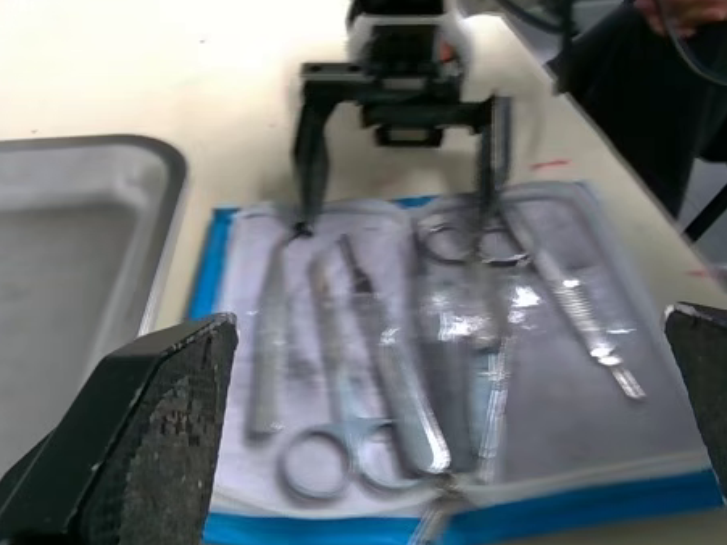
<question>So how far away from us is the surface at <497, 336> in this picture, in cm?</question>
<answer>It's roughly 23.9 cm from the lens.</answer>
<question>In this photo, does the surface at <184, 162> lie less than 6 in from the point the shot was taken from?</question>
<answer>no</answer>
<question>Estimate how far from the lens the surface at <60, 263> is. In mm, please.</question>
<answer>It's roughly 293 mm from the lens.</answer>
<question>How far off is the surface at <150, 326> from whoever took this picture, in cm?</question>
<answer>25.5 cm from the camera.</answer>
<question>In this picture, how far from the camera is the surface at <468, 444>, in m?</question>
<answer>Maybe 0.207 m.</answer>
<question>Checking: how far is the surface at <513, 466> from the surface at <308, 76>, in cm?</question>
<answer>Around 19.6 cm.</answer>
